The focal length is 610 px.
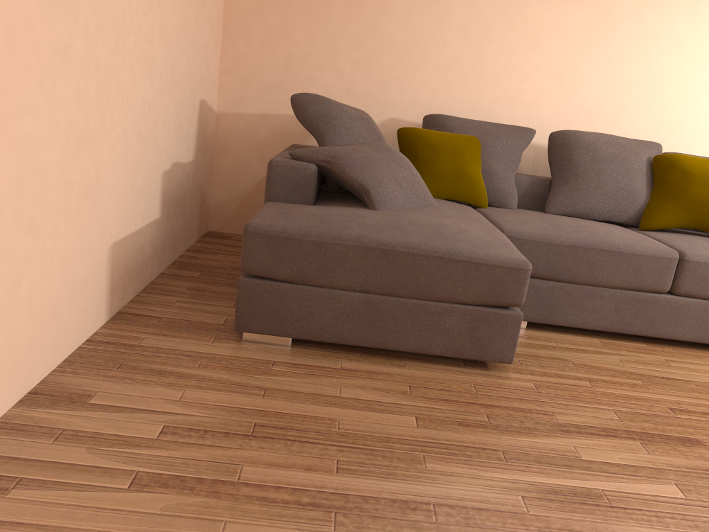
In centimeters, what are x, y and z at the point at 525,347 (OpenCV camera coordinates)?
(88, 42, 316)

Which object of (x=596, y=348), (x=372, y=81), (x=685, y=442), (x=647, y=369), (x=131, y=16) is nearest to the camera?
(x=685, y=442)

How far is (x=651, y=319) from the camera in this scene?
340cm

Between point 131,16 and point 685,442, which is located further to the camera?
point 131,16

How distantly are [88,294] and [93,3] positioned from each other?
1121 mm

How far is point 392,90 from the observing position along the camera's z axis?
447 centimetres

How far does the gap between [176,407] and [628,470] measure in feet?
5.17

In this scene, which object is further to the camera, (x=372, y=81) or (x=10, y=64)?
(x=372, y=81)

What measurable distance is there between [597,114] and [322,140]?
2.20 metres

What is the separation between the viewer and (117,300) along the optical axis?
2.88 metres

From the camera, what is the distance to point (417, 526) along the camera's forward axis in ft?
5.54

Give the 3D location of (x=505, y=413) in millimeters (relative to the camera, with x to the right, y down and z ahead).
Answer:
(595, 579, 2414)

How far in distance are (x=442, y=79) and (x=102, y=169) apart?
2.74 metres

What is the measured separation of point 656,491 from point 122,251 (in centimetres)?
238

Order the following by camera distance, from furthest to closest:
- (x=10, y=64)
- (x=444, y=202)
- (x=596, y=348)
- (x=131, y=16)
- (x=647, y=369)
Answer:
(x=444, y=202) → (x=596, y=348) → (x=647, y=369) → (x=131, y=16) → (x=10, y=64)

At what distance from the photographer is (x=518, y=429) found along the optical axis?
90.7 inches

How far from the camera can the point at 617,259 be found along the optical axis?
10.8ft

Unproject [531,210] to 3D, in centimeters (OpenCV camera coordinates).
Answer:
(118, -37, 411)

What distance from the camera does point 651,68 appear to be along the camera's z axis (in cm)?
444

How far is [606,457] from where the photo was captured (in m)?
2.18

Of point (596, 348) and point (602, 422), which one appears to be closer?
point (602, 422)

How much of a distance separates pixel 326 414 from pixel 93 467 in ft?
2.61

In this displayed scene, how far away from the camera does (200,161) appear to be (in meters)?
4.20
